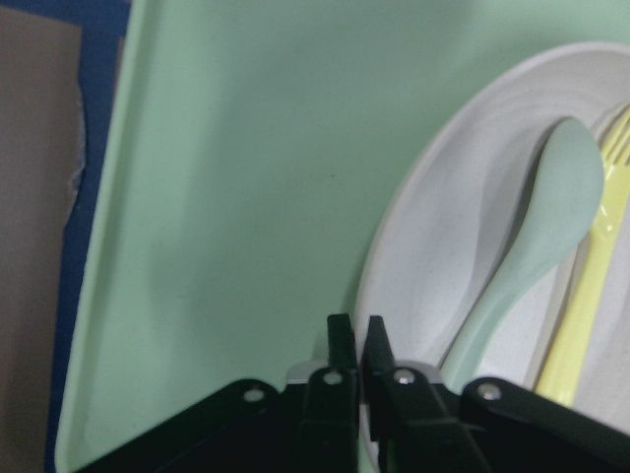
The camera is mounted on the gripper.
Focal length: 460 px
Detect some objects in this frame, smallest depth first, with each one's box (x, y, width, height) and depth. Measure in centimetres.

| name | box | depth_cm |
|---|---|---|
| brown cardboard | [0, 7, 81, 465] | 13.4 |
| light green tray | [56, 0, 574, 472] | 15.5 |
| light green spoon | [441, 118, 162, 274] | 18.6 |
| yellow fork | [536, 106, 94, 300] | 21.5 |

